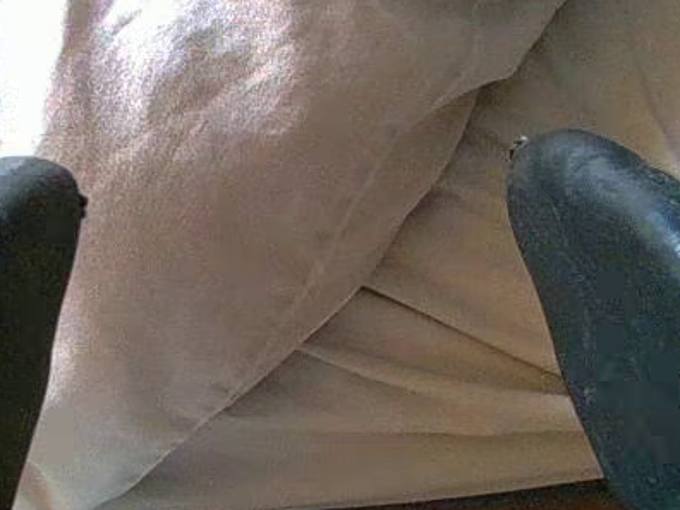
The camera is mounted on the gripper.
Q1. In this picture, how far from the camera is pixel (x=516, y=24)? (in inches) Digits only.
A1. 8.9

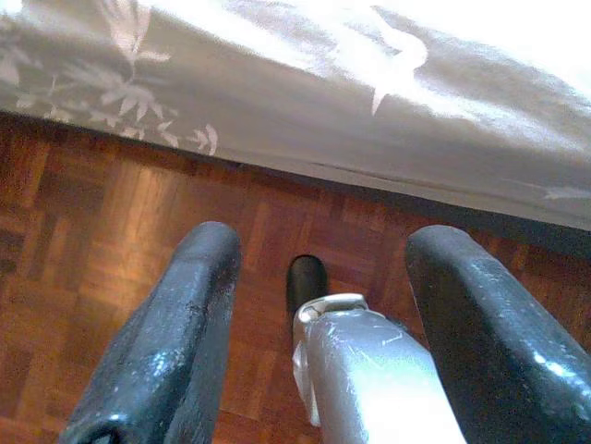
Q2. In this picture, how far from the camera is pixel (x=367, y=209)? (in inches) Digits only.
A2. 26.0

